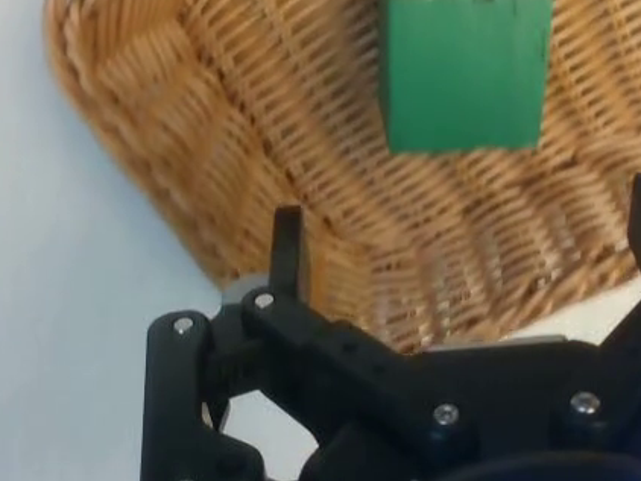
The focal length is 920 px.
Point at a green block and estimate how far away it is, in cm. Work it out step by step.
Position in the image: (464, 22)
Endpoints: (380, 54), (547, 54)
Size in the image = 547 - 380 = 167 px
Real size ~ 5.1 cm
Distance from the camera = focal length * real size / size in the image = 920 * 5.1 / 167 = 28.1 cm
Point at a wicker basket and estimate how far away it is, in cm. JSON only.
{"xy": [221, 70], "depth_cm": 34.0}
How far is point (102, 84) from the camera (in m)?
0.293
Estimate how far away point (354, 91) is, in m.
0.340
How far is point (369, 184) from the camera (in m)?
0.363
